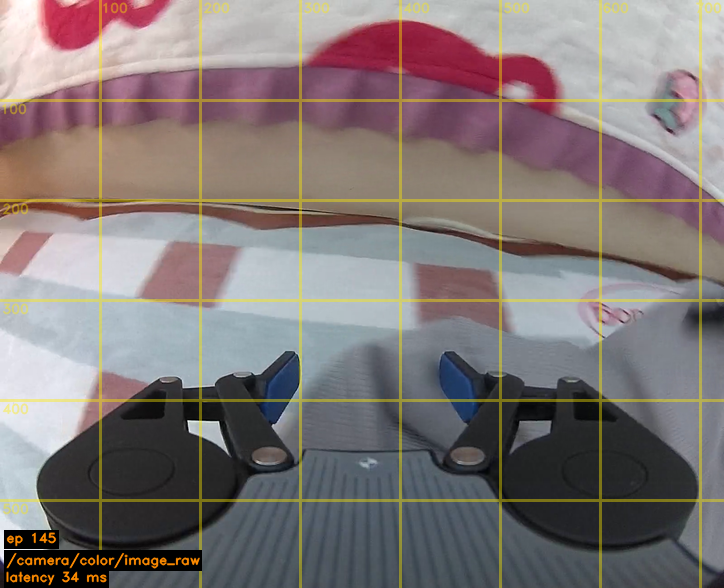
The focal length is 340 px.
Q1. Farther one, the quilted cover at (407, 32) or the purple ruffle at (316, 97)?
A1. In terms of distance to the camera, between the quilted cover at (407, 32) and the purple ruffle at (316, 97) the larger belongs to the purple ruffle.

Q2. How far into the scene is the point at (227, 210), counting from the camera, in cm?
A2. The point at (227, 210) lies at roughly 26.9 cm from the camera.

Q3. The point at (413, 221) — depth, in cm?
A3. In camera coordinates, the point at (413, 221) has a depth of 28.4 cm.

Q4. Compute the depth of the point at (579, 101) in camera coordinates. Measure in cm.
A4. Relative to the camera, the point at (579, 101) sits at a depth of 20.0 cm.

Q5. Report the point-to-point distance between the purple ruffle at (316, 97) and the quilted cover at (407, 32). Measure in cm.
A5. The real-world distance between the purple ruffle at (316, 97) and the quilted cover at (407, 32) is approximately 8.4 cm.

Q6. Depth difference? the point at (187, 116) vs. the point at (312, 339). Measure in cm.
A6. The extra depth of the point at (187, 116) over the point at (312, 339) is 4.2 cm.

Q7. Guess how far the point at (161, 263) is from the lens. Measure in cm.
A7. The estimated depth of the point at (161, 263) from the camera is 22.1 cm.

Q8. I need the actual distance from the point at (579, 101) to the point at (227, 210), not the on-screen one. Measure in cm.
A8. The Euclidean distance from the point at (579, 101) to the point at (227, 210) measures 30.8 cm.

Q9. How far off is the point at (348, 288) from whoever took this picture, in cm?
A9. From where the picture was taken, the point at (348, 288) is about 22.2 cm away.

